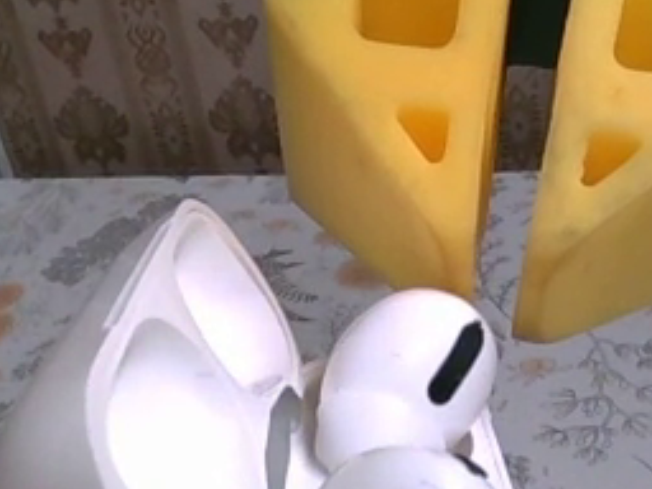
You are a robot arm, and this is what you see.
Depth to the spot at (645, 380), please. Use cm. 46.0
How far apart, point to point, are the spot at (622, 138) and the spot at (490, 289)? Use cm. 46.7
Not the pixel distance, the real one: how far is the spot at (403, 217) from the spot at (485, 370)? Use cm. 1.7
